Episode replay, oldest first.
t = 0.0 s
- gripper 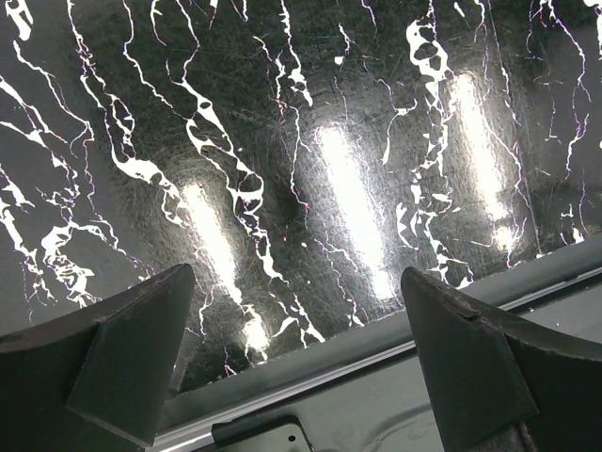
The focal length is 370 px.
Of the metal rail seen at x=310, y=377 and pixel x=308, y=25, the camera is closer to pixel x=308, y=25.
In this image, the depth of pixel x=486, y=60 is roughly 26cm.
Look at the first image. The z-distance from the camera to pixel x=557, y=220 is 29cm.
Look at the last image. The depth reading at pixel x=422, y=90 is 26cm.
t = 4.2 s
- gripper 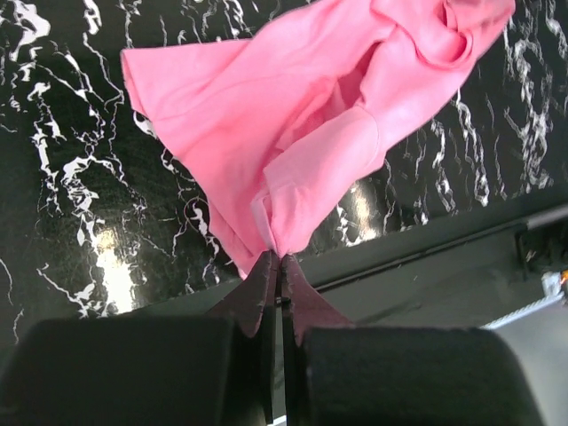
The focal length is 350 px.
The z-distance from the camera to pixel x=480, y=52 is 46cm.
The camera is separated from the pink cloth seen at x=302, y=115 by 37cm.
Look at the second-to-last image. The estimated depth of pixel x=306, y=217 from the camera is 27cm.
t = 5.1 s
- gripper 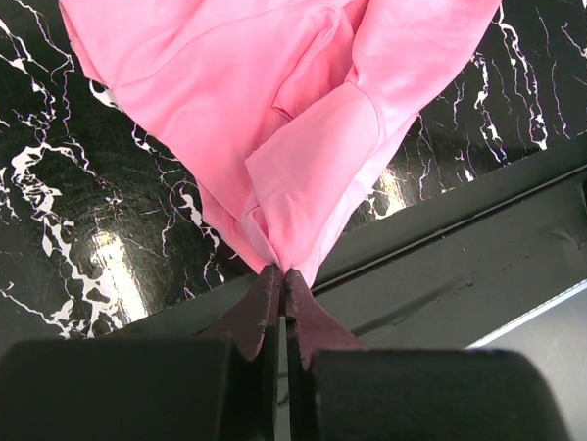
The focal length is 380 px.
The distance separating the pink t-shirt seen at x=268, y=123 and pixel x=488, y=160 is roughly 24cm.
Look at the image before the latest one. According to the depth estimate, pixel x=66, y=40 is 33cm from the camera.
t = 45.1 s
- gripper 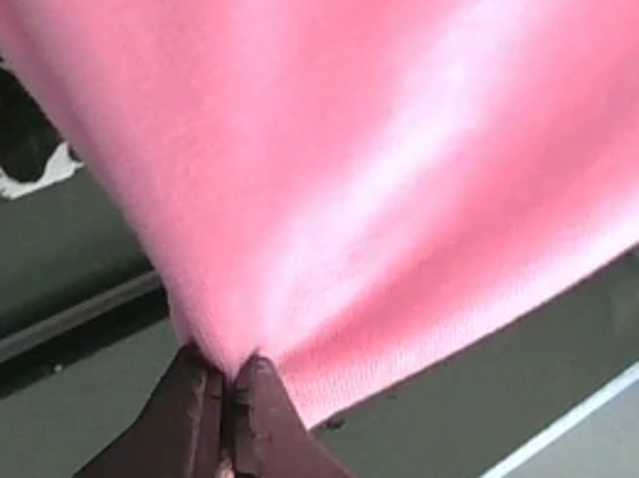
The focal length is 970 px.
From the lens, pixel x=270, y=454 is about 10cm away.
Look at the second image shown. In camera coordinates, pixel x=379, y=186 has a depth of 43cm.
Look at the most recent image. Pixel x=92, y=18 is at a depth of 13cm.
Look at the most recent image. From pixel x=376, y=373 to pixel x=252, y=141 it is 4cm.
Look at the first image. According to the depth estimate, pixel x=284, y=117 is 26cm from the camera.
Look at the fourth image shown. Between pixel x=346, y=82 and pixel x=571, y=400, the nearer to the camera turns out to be pixel x=346, y=82.
